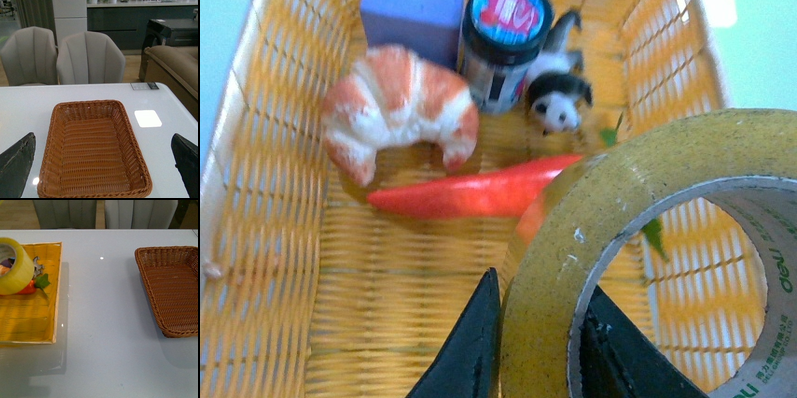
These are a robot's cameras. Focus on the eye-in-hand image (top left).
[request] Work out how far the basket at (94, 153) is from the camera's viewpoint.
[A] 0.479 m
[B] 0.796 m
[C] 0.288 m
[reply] A
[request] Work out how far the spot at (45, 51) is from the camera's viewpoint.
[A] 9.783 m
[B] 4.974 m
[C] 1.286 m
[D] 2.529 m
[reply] C
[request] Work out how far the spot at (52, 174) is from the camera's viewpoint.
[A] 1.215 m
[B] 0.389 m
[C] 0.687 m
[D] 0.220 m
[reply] B
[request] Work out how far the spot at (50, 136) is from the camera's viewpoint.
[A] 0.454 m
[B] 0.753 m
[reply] A
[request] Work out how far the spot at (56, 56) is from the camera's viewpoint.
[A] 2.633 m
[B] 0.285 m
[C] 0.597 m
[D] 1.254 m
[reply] D
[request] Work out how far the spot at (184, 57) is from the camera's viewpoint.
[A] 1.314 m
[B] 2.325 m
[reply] A
